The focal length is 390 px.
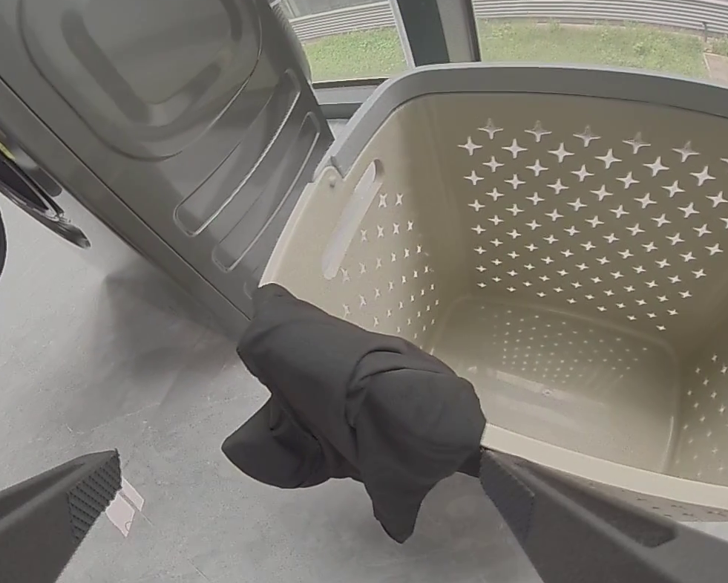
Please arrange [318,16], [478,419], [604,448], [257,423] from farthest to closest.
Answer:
[318,16]
[604,448]
[257,423]
[478,419]

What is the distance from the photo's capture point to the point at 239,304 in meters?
0.538

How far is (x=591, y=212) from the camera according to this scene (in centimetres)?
34.5

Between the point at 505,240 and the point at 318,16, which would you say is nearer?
the point at 505,240

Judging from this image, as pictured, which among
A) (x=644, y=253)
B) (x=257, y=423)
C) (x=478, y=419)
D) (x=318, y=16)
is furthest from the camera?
(x=318, y=16)

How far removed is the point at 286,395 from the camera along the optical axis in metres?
0.213

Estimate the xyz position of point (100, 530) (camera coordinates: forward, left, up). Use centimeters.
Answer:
(51.9, 43.9, -43.7)

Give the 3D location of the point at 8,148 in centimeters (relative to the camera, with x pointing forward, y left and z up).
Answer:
(24.6, 32.3, 13.0)

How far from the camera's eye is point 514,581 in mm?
377

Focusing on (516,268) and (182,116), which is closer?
(182,116)

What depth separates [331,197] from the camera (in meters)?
0.277

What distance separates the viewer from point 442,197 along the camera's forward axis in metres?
0.398

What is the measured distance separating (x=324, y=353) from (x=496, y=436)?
0.307 ft

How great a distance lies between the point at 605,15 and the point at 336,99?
598 millimetres

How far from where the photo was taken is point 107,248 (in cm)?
43.8

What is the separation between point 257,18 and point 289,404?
1.597 ft

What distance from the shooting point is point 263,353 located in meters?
0.199

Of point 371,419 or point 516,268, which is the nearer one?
point 371,419

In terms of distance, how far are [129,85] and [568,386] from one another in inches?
23.67

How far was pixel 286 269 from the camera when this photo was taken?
0.241m

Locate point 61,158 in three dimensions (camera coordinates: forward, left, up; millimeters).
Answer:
(269, 271, 120)

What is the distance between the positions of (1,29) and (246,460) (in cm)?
41.1

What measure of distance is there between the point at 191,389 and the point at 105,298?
42.0 cm
